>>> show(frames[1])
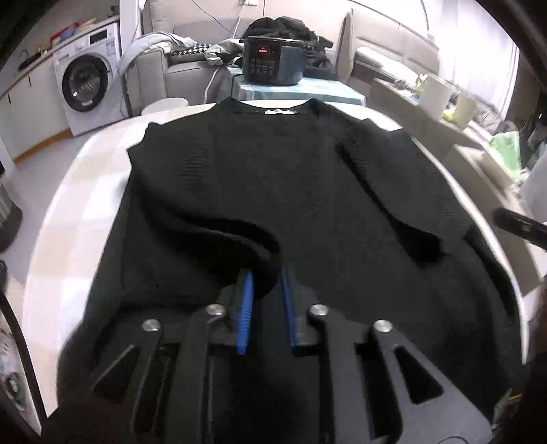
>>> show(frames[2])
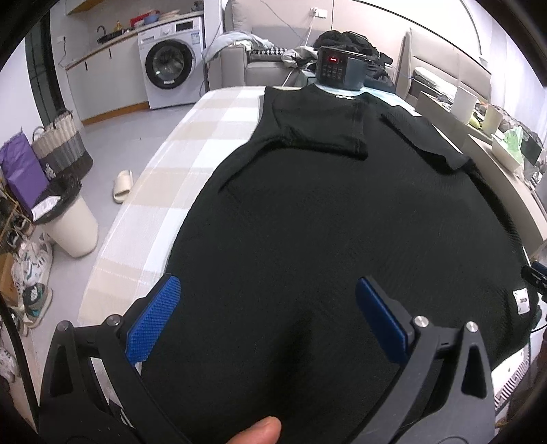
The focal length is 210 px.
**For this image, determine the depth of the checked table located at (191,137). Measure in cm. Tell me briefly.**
Close to 38.1 centimetres.

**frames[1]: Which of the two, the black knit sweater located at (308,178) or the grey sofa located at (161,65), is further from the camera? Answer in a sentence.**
The grey sofa is farther.

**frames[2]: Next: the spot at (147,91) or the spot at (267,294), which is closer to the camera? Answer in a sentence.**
I'd say the spot at (267,294).

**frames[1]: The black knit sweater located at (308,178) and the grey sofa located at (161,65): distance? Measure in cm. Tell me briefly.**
Somewhere around 172.0 centimetres.

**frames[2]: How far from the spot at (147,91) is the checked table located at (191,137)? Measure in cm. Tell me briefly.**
About 240.5 centimetres, straight-line.

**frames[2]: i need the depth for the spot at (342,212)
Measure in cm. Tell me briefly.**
23.4 centimetres or so.

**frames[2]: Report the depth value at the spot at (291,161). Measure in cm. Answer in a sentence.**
I'd say 29.9 centimetres.

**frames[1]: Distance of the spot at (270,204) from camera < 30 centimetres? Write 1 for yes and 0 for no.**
1

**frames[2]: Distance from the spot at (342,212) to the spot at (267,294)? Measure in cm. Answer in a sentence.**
The distance is about 12.8 centimetres.

